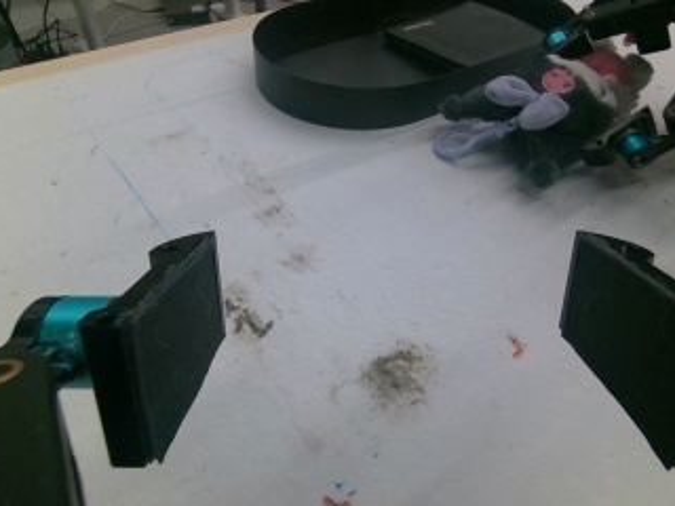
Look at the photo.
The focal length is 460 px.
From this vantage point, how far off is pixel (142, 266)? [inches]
8.5 inches

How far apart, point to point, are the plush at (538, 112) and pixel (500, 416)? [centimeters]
16.7 centimeters

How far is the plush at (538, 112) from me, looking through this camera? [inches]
9.8 inches

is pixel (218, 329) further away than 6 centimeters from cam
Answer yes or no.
yes

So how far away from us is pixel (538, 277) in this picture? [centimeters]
22.1 centimeters

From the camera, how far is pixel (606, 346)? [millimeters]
89 millimeters

